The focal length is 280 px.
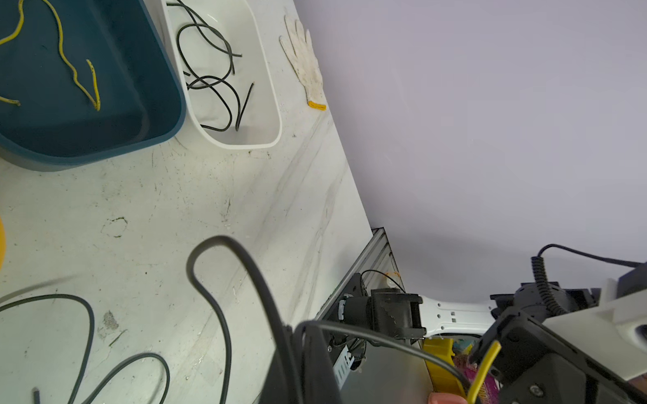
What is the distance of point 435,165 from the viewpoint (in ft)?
2.347

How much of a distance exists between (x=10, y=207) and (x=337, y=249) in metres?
0.500

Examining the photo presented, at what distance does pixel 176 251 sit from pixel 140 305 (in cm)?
6.4

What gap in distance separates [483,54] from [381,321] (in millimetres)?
545

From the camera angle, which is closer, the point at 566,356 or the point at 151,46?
the point at 566,356

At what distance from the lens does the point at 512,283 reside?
72.3 cm

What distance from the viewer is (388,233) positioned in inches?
33.05

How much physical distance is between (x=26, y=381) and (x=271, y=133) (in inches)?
14.12

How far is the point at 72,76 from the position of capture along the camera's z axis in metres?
0.258

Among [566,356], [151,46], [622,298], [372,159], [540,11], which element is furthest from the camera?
[372,159]

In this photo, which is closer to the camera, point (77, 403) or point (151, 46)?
point (77, 403)

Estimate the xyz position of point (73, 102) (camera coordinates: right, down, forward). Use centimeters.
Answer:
(-25.3, -9.4, 25.5)

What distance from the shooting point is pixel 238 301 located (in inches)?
14.98

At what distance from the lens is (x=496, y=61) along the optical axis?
593 mm

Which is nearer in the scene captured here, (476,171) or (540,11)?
(540,11)

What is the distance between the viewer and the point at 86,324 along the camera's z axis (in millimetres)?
242

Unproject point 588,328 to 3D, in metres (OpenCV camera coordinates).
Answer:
(0.184, 0.082, 0.215)

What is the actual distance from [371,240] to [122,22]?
65.7 centimetres

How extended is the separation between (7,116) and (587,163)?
2.847 feet

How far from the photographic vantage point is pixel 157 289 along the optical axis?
0.297 meters

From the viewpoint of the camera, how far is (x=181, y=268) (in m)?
0.323

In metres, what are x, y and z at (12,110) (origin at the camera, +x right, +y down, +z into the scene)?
(-0.272, -0.075, 0.217)

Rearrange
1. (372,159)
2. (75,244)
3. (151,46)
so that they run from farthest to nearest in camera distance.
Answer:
(372,159) → (151,46) → (75,244)
